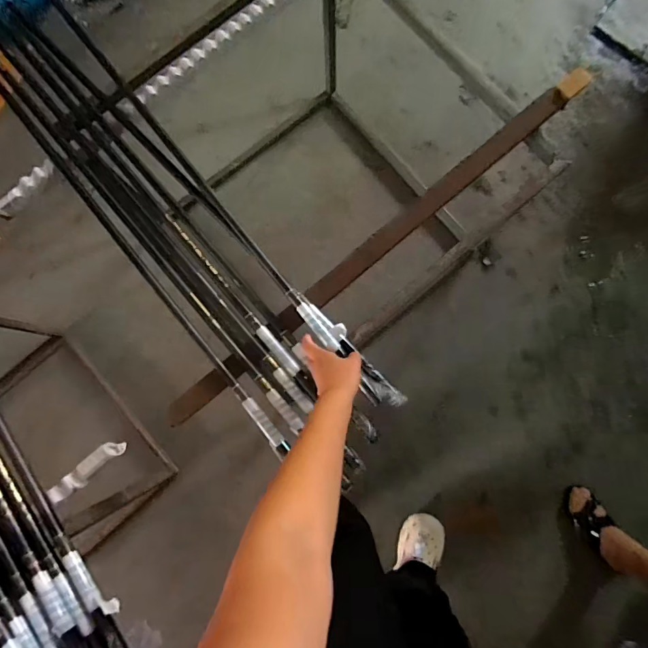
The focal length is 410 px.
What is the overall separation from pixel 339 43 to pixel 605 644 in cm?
177.6

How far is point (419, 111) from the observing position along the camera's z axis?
1.297 metres

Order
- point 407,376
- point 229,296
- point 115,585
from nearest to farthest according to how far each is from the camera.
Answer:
point 229,296, point 115,585, point 407,376

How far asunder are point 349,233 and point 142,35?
38.28 inches

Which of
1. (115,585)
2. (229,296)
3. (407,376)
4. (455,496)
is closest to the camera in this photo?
(229,296)

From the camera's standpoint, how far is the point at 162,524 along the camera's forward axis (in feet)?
3.553

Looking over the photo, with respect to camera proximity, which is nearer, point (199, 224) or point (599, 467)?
point (199, 224)

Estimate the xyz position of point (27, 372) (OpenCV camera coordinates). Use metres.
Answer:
(-0.818, 0.134, 1.125)

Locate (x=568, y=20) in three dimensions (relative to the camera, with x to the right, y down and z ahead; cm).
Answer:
(76.5, -95.0, 127.7)

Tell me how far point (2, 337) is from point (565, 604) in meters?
1.692

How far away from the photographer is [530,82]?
1.194 metres

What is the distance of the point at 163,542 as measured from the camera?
41.73 inches

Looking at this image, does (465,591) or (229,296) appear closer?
(229,296)

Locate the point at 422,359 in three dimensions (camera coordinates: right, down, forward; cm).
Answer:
(30.7, 10.9, 127.1)

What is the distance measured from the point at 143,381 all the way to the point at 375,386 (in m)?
0.791

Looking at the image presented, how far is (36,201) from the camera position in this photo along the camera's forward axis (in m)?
1.186

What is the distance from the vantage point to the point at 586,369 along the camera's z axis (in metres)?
1.115

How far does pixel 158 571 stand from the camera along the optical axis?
1027 mm

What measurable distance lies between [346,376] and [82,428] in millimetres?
946

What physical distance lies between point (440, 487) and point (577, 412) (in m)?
0.429

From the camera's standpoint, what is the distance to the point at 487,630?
1.033 m

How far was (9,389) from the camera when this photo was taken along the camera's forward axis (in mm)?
1100

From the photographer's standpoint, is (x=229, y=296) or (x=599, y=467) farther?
(x=599, y=467)
